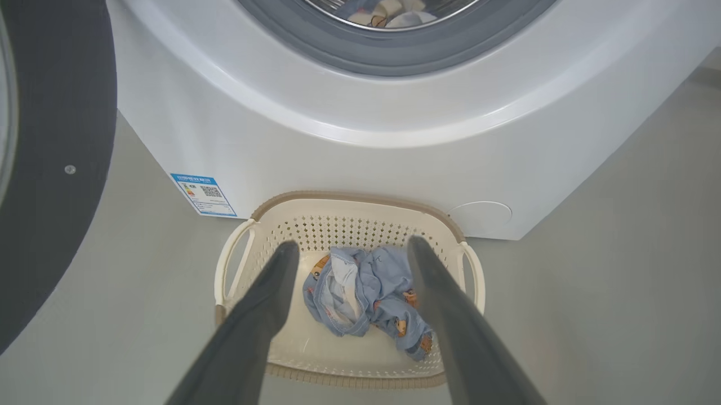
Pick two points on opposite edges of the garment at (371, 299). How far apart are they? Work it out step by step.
True size ≈ 12.9 cm
Edges: (360, 335), (388, 247)
Apparent size = √((388 − 360)² + (335 − 247)²) = 92 px
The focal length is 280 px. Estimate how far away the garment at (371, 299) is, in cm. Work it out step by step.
Distance from the camera = focal length × true size / apparent size = 280 × 12.9 / 92 = 39.3 cm
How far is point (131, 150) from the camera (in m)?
0.59
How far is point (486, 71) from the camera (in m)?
0.26
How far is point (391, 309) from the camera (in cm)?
36.6
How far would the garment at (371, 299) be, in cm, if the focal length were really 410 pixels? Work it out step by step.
Distance from the camera = focal length × true size / apparent size = 410 × 12.9 / 92 = 57.5 cm
